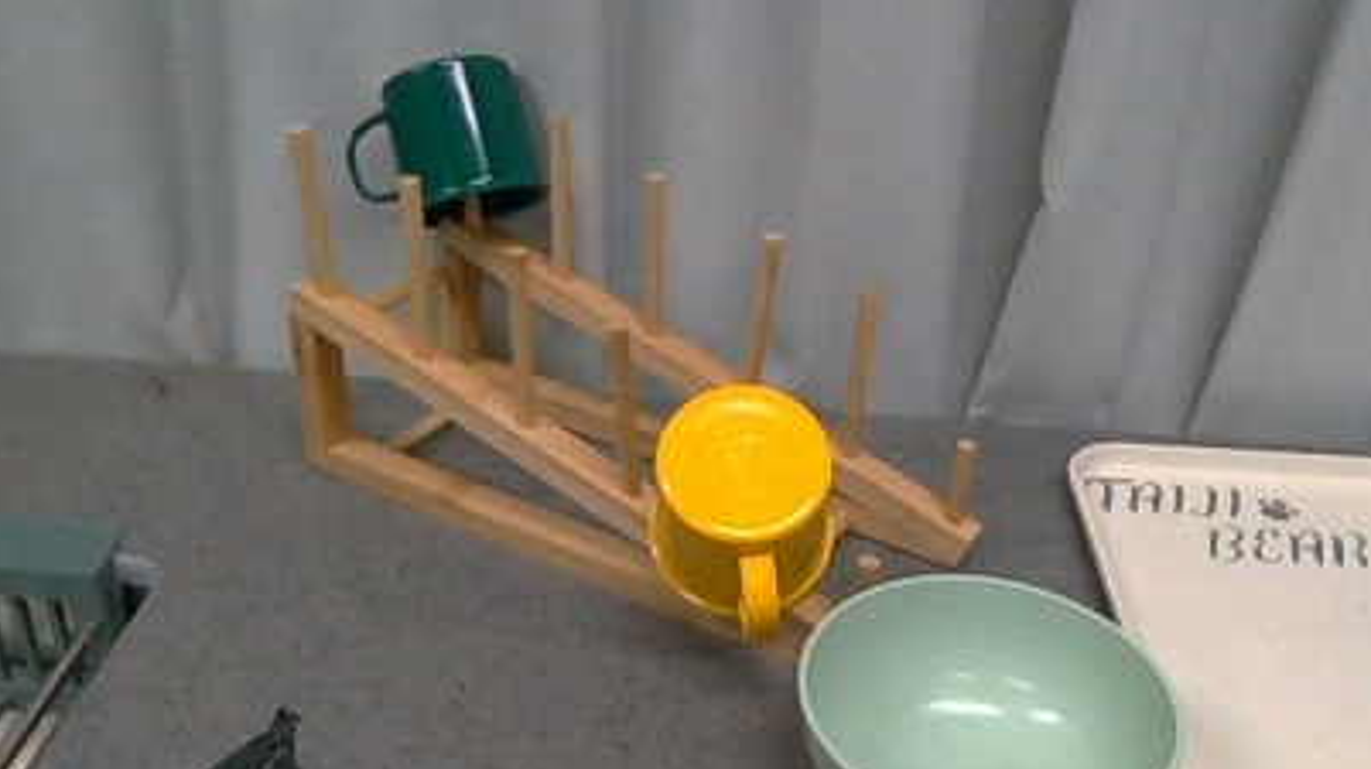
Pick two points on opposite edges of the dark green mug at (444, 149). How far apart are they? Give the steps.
Real size ≈ 7.4 cm
Edge pixels: (431, 63), (454, 215)
Size in pixels = √((454 − 431)² + (215 − 63)²) = 154 px
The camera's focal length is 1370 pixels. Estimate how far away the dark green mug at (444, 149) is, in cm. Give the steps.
Depth = focal length × real size / size in pixels = 1370 × 7.4 / 154 = 65.8 cm
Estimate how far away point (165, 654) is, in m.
0.576
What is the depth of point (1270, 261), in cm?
70.5
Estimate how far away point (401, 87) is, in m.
0.674
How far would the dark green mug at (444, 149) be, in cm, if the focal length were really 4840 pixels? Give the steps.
Depth = focal length × real size / size in pixels = 4840 × 7.4 / 154 = 232.6 cm
